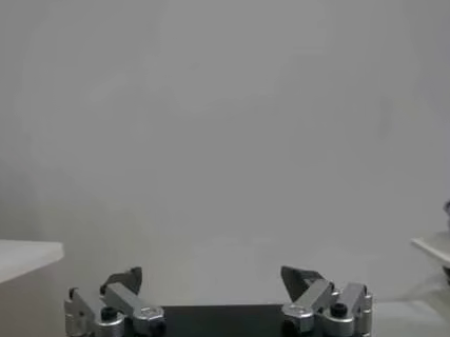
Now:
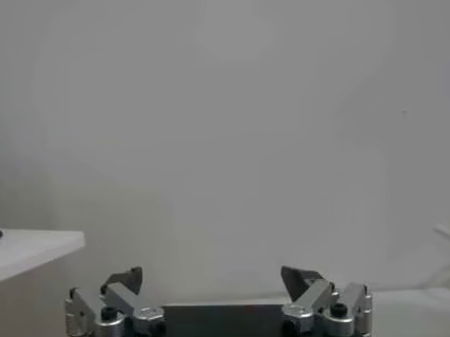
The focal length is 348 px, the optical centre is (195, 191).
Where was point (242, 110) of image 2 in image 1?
[227, 121]
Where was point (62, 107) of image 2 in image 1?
[47, 116]
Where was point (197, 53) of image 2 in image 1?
[182, 64]
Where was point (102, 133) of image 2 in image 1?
[87, 142]
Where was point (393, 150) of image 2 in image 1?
[375, 162]
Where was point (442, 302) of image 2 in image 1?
[423, 315]
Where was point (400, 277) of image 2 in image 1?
[384, 289]
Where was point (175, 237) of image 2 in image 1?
[159, 248]
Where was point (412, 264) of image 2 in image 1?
[395, 277]
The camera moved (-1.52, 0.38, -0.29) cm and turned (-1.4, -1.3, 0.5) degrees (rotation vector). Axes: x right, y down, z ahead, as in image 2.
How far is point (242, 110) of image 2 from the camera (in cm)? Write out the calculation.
Match in image 1: (227, 121)
Lens distortion: small
Corrected for the turn = (227, 121) rotated by (1.4, 1.3, -0.5) degrees = (235, 112)
Disparity in x = 235 − 242 = -7 px, too small to triangulate
Estimated depth ≈ 64.6 cm
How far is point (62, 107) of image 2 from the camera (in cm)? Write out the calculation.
Match in image 1: (47, 116)
Lens distortion: small
Corrected for the turn = (47, 116) rotated by (1.4, 1.3, -0.5) degrees = (55, 109)
Disparity in x = 55 − 62 = -7 px, too small to triangulate
Estimated depth ≈ 70.7 cm
